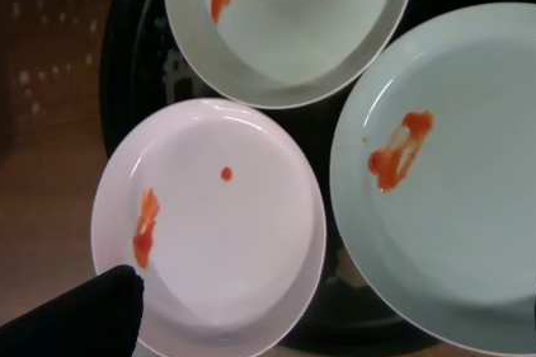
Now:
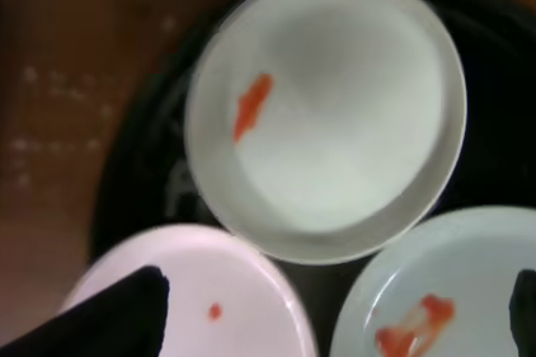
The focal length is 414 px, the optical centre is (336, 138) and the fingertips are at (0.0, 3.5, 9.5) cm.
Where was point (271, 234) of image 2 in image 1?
[260, 93]
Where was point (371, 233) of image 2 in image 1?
[347, 70]
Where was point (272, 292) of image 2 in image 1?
[271, 145]
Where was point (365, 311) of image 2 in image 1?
[355, 141]
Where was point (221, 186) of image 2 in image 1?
[209, 61]
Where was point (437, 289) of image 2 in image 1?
[416, 106]
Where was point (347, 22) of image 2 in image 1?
out of view
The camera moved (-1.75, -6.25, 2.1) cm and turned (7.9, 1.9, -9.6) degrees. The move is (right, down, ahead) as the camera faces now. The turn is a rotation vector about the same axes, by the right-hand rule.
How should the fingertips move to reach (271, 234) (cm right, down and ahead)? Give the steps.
In image 1: (260, 93)
Lens distortion: small
With the camera's turn undone = (260, 93) rotated by (-7.9, -1.9, 9.6) degrees = (250, 137)
Parallax in y = 137 − 234 = -97 px
Pixels from centre = 137 − 138 = -1 px
Depth = (focal length × move down − pixels from centre × move ahead) ÷ parallax = (414 × (-6.25) − (-1) × 2.1) ÷ (-97) = (-2587.5 − (-2.1)) ÷ (-97) = -2585.4 ÷ (-97) = 26.7 cm
Right of the camera = (x − centre x) × depth ÷ focal length = (271 − 336) × 26.7 ÷ 414 = -4.2 cm
Down from the camera = (y − centre y) × depth ÷ focal length = (234 − 138) × 26.7 ÷ 414 = 6.2 cm
Offset = (right, down, depth) − fingertips = (-4.2, 6.2, 26.7) − (0.0, 3.5, 9.5) = (-4.2, 2.7, 17.2) cm
Between the fingers? no
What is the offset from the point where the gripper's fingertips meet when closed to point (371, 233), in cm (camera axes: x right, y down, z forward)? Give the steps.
In image 1: (347, 70)
Lens distortion: small
With the camera's turn undone = (347, 70) rotated by (-7.9, -1.9, 9.6) degrees = (340, 129)
Parallax in y = 129 − 233 = -104 px
Pixels from centre = 129 − 138 = -9 px
Depth = (focal length × move down − pixels from centre × move ahead) ÷ parallax = (414 × (-6.25) − (-9) × 2.1) ÷ (-104) = (-2587.5 − (-18.9)) ÷ (-104) = -2568.6 ÷ (-104) = 24.7 cm
Right of the camera = (x − centre x) × depth ÷ focal length = (371 − 336) × 24.7 ÷ 414 = 2.1 cm
Down from the camera = (y − centre y) × depth ÷ focal length = (233 − 138) × 24.7 ÷ 414 = 5.7 cm
Offset = (right, down, depth) − fingertips = (2.1, 5.7, 24.7) − (0.0, 3.5, 9.5) = (2.1, 2.2, 15.2) cm
Between the fingers? no
